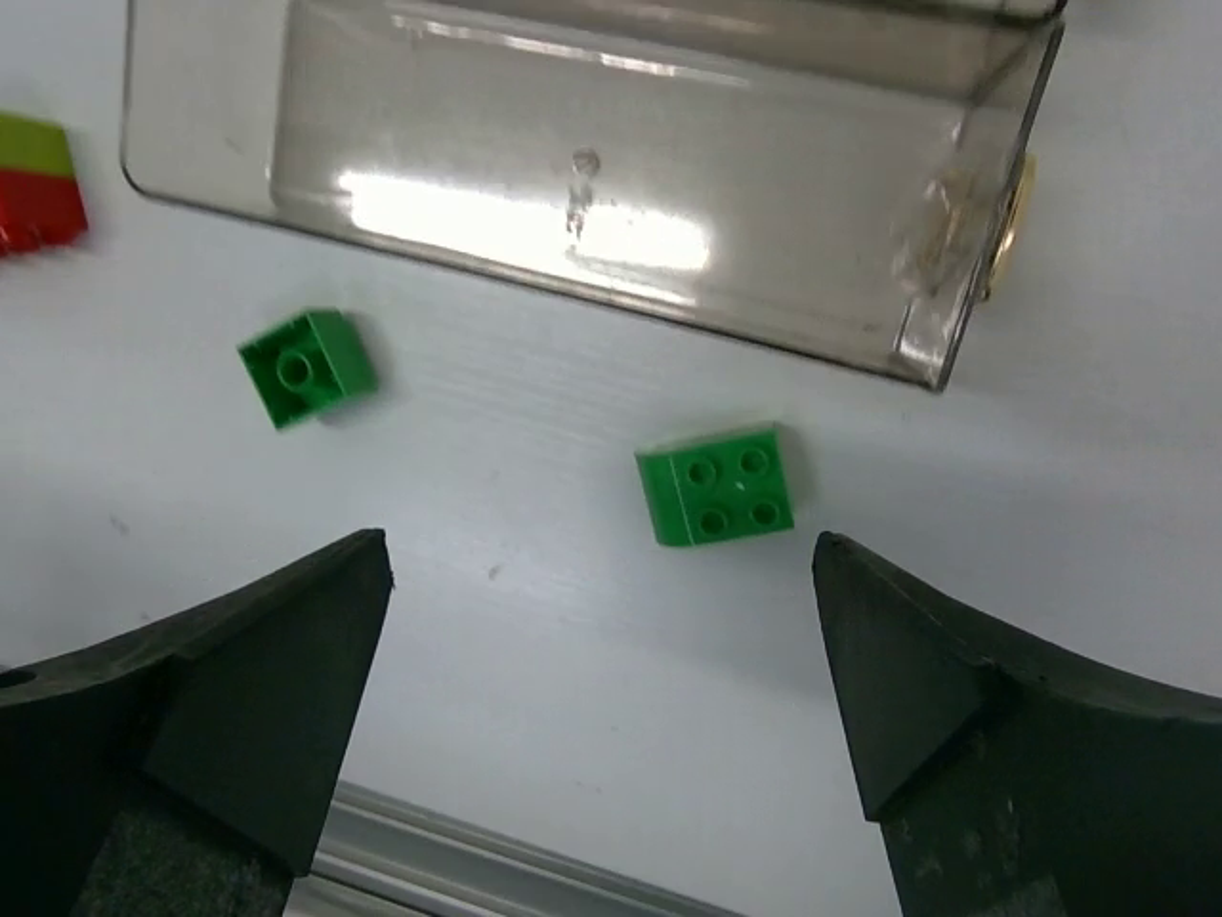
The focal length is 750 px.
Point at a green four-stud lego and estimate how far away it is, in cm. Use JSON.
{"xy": [716, 486], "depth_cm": 23.0}
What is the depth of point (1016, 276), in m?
0.219
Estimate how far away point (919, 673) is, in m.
0.095
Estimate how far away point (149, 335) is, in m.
0.284
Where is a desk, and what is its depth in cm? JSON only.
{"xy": [1146, 287], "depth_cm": 21.2}
